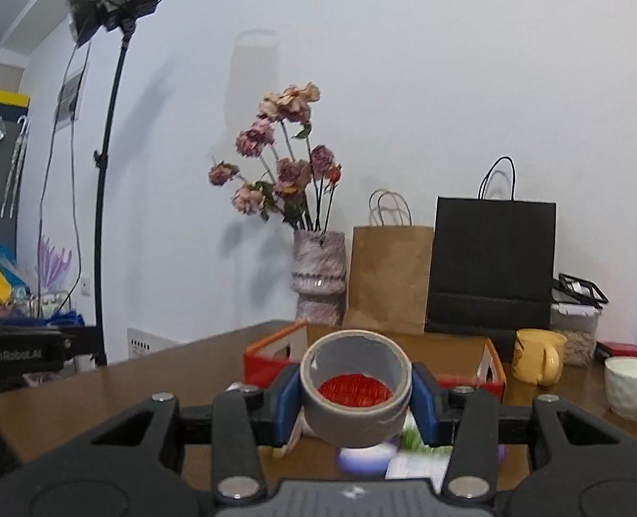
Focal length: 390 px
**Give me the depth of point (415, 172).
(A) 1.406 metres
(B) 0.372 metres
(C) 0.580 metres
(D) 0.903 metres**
(D) 0.903 metres

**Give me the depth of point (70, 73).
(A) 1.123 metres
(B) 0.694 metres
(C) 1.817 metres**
(C) 1.817 metres

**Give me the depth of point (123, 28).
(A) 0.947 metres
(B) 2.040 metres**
(A) 0.947 metres

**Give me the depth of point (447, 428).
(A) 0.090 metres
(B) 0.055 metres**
(A) 0.090 metres

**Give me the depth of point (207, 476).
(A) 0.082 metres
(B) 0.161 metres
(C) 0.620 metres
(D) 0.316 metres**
(D) 0.316 metres

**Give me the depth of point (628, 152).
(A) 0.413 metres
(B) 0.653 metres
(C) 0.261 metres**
(B) 0.653 metres

